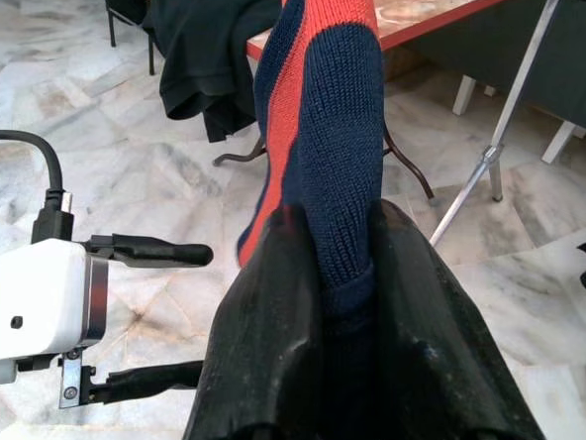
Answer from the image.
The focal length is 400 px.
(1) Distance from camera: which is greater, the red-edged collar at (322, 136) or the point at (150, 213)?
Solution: point at (150, 213)
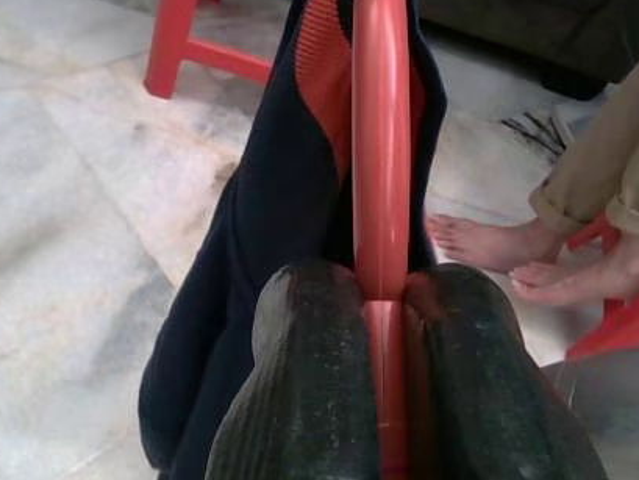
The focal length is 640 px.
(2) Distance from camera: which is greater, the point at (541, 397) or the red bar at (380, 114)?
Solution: red bar at (380, 114)
